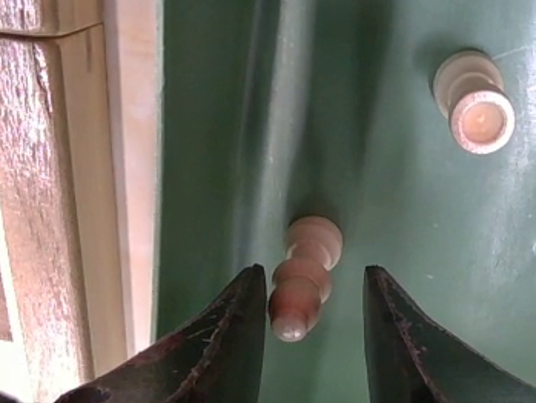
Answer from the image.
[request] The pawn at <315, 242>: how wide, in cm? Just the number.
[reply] 1.4
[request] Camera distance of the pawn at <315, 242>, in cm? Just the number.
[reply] 16.3
